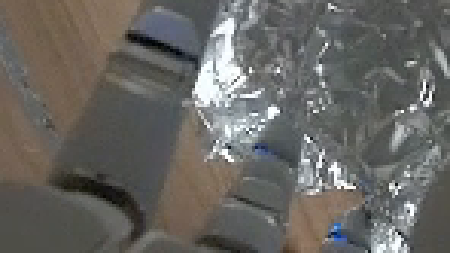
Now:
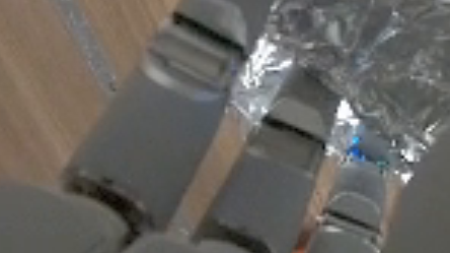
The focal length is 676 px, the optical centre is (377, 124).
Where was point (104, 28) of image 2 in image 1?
[17, 19]
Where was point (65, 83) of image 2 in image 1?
out of view
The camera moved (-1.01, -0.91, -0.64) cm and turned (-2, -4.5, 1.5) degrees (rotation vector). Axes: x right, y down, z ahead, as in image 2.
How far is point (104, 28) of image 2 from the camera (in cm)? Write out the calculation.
In image 1: (17, 19)
Lens distortion: small, but non-square pixels can throw off triangulation
Depth by eye ≈ 33.0 cm
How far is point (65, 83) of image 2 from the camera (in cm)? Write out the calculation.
In image 1: out of view, so can't triangulate
Depth by eye ≈ 38.7 cm
